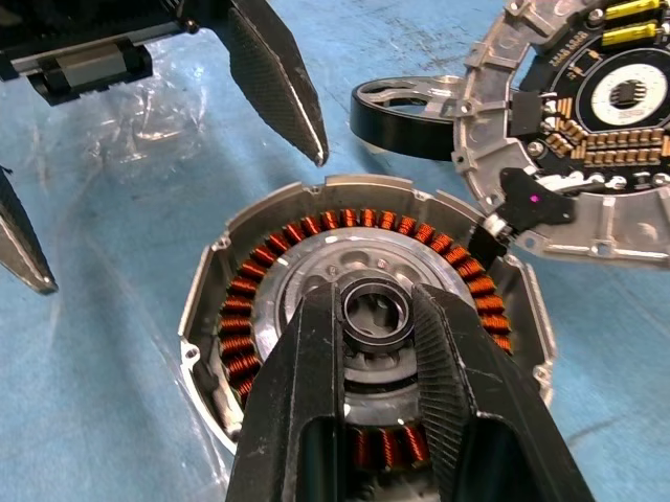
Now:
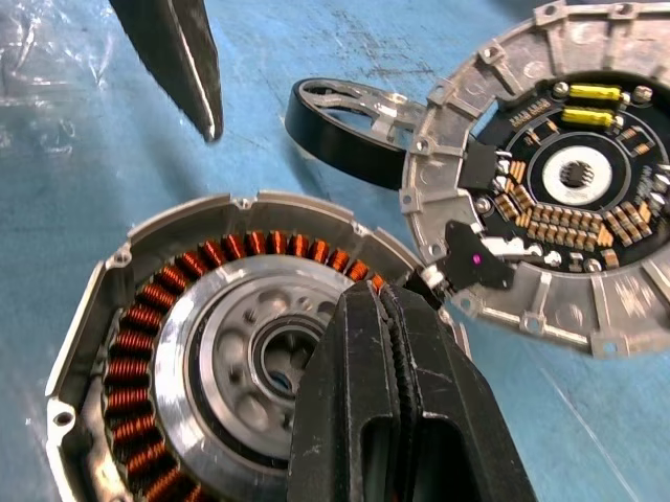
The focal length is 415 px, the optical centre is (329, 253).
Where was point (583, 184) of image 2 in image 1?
[637, 101]
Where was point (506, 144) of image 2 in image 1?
[549, 86]
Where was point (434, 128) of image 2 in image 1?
[476, 89]
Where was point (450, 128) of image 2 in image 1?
[491, 85]
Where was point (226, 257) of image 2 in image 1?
[305, 234]
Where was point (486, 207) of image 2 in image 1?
[538, 149]
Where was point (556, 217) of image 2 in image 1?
[612, 140]
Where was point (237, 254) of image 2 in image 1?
[313, 231]
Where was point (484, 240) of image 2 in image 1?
[539, 179]
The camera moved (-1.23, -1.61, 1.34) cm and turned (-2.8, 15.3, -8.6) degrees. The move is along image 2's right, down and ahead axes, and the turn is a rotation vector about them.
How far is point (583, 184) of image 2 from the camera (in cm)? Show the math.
Same point in image 1: (637, 101)
Lens distortion: small
With the camera's turn undone = (637, 101) rotated by (2.8, -15.3, 8.6) degrees = (511, 136)
Shift in x = 511 - 583 = -72 px
Pixels from centre = 511 - 329 = 182 px
Depth = (focal length · move right - pixels from centre · move ahead) / shift = (415 · (-1.23) - 182 · 1.34) / (-72) = (-510.45 - 243.88) / (-72) = -754.33 / (-72) = 10.5 cm
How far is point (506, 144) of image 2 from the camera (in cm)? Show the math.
Same point in image 1: (549, 86)
Lens distortion: small
With the camera's turn undone = (549, 86) rotated by (2.8, -15.3, 8.6) degrees = (446, 105)
Shift in x = 446 - 506 = -60 px
Pixels from centre = 446 - 329 = 117 px
Depth = (focal length · move right - pixels from centre · move ahead) / shift = (415 · (-1.23) - 117 · 1.34) / (-60) = (-510.45 - 156.78) / (-60) = -667.23 / (-60) = 11.1 cm
